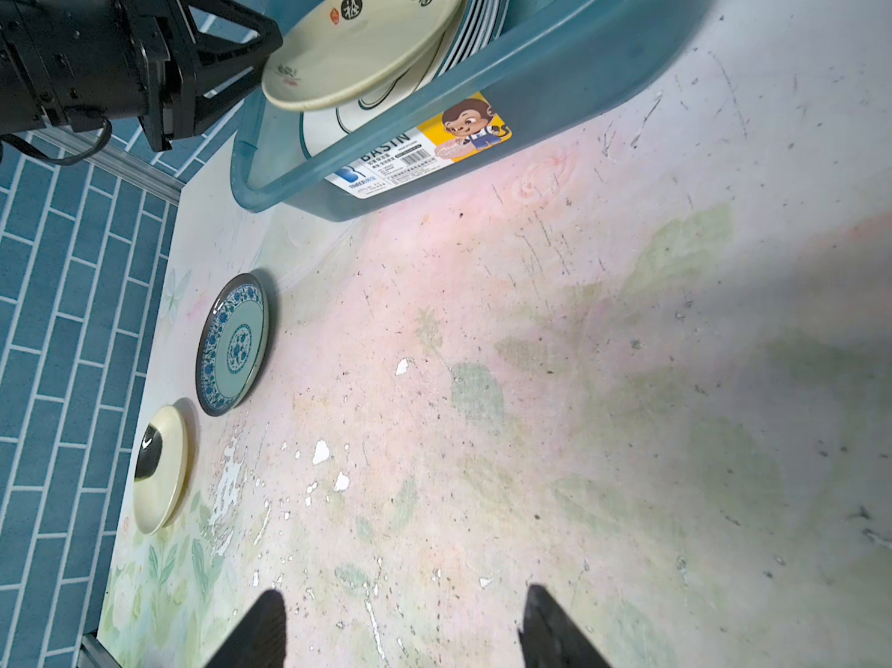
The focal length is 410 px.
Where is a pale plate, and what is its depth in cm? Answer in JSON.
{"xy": [156, 496], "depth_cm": 51.5}
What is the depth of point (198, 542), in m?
0.438
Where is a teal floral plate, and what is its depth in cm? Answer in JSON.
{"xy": [232, 346], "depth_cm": 47.0}
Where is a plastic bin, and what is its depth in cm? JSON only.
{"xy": [540, 58], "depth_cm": 16.9}
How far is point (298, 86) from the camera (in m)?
0.282
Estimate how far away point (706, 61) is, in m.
0.197
